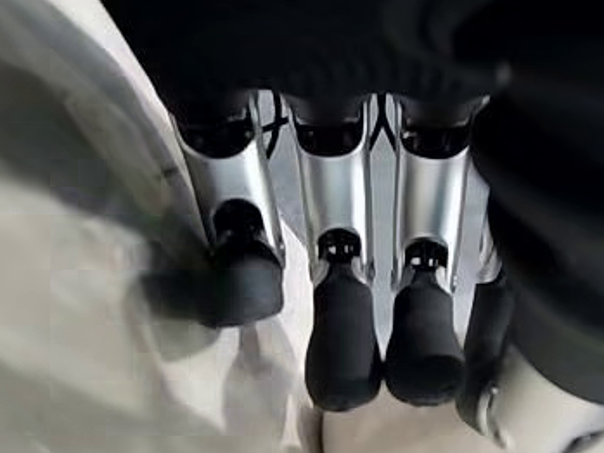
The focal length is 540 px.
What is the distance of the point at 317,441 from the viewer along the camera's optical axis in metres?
0.177

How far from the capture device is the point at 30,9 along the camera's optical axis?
12.3 centimetres

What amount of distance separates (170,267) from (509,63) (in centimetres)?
9.0

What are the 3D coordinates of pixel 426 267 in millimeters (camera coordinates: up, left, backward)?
(-10, -32, -139)

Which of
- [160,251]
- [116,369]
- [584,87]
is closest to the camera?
[584,87]

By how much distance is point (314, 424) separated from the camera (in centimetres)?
18.1

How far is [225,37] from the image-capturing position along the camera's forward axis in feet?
0.256

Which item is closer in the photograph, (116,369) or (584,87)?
(584,87)

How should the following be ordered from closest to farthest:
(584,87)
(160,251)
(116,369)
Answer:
(584,87) → (116,369) → (160,251)

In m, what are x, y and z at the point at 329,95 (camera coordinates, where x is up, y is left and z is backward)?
(0.019, -0.005, -0.086)

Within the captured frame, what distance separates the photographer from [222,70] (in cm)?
8.4

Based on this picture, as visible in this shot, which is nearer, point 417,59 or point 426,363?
point 417,59

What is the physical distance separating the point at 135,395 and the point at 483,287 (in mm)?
78

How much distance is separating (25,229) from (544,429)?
9.3 cm

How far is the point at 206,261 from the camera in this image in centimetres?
14.7

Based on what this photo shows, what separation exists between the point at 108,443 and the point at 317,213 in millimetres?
73

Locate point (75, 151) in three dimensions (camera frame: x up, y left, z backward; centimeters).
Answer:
(1.3, 4.1, -11.5)

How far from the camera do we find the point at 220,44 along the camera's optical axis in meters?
0.080

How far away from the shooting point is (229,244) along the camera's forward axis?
126 millimetres

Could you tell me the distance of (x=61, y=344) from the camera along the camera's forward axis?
0.090 metres

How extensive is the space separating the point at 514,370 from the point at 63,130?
9.4 cm

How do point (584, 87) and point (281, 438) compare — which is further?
point (281, 438)
